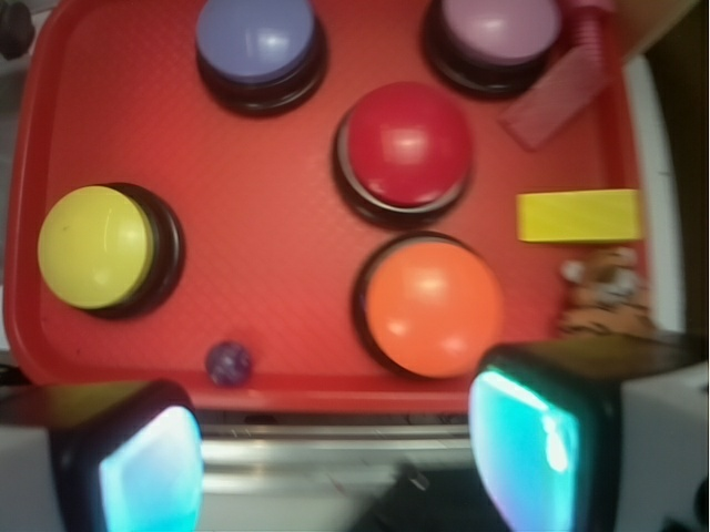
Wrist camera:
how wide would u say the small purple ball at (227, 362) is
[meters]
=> 0.027 m
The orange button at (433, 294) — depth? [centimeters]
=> 19.9 cm
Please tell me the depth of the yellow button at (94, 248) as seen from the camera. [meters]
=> 0.199 m
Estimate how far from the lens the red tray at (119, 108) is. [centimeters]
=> 24.4 cm
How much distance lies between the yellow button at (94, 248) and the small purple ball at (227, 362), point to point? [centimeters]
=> 9.9 cm
